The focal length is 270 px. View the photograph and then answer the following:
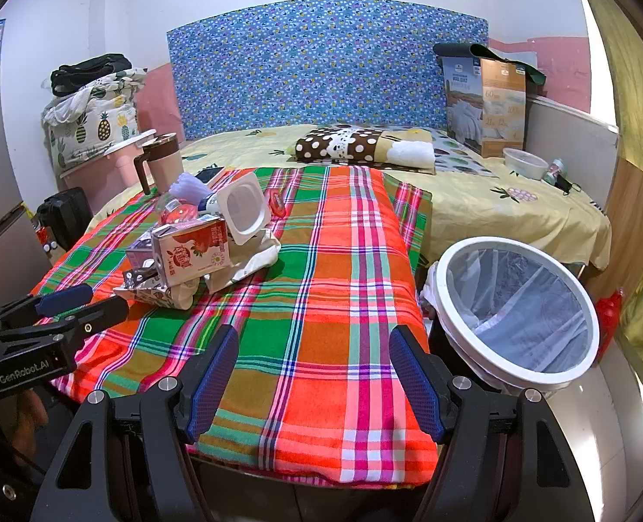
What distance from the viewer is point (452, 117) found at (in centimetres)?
120.4

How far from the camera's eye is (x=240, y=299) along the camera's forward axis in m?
0.262

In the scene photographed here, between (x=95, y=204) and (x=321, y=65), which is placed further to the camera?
(x=321, y=65)

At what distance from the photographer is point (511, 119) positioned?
909 mm

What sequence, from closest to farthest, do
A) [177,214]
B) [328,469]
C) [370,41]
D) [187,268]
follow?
[328,469] < [187,268] < [177,214] < [370,41]

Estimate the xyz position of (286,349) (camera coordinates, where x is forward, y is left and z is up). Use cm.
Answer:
(21.0, 2.8, -7.3)

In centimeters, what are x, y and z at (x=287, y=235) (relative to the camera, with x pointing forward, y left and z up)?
(35.1, 4.5, 3.4)

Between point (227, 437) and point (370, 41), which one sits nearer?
point (227, 437)

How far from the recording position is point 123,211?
0.476 meters

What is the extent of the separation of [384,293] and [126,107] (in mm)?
1421

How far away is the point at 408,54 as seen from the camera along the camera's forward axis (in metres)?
1.102

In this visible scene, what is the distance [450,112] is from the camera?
3.974 ft

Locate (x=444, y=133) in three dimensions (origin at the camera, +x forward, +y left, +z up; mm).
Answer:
(1319, -726, 743)

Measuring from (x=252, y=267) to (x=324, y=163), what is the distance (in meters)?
0.695

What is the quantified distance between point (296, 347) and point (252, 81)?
1561 millimetres

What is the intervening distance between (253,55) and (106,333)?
1.565 m

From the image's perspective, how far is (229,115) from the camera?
1.372 metres

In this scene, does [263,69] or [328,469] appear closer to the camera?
[328,469]

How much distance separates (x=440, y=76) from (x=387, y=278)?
1.519 m

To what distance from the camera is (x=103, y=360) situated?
182 millimetres

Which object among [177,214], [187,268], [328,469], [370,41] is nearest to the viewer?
[328,469]

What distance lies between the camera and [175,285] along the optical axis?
0.221 meters

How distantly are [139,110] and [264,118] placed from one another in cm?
89.6
